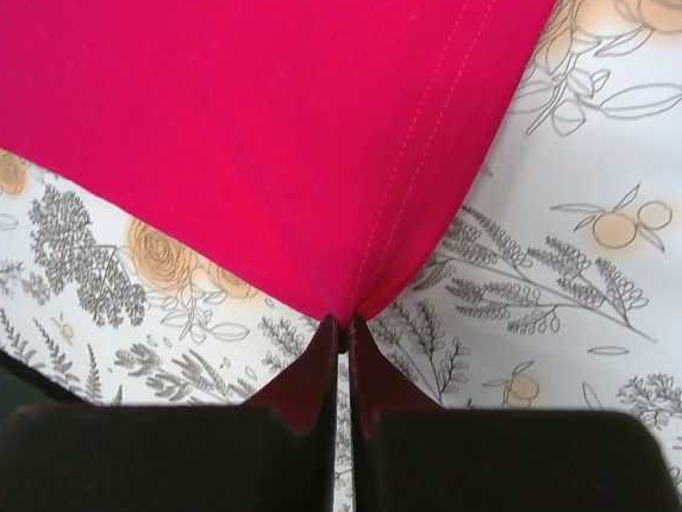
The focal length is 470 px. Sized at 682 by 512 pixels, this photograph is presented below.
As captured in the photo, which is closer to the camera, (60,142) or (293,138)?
(293,138)

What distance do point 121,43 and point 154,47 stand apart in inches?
0.68

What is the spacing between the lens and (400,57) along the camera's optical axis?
14.7 cm

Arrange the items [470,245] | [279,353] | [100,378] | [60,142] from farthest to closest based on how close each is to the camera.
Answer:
[100,378]
[60,142]
[279,353]
[470,245]

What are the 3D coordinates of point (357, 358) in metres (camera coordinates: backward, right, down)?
(-0.103, 0.004, 0.023)

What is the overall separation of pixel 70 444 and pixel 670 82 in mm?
153

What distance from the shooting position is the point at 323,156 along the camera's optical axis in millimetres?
165

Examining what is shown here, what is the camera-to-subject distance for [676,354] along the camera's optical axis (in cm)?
13.7

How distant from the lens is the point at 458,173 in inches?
5.86

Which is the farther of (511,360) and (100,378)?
(100,378)

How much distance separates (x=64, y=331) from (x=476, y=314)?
22.1 cm

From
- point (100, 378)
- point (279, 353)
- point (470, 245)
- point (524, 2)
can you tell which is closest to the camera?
point (524, 2)

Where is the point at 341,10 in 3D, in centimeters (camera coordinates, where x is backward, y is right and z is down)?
(-15.1, 0.0, -7.9)

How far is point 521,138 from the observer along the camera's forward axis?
0.141m

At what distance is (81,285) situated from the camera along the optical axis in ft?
0.791

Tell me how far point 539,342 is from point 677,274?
1.75 inches

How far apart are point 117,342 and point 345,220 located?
0.149 m

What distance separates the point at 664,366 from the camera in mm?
139

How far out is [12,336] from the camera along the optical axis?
10.93 inches

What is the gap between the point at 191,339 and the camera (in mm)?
218

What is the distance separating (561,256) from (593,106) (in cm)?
4.5

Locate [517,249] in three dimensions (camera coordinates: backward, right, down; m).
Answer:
(-0.149, 0.057, -0.002)

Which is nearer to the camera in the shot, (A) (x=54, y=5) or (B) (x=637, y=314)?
(B) (x=637, y=314)
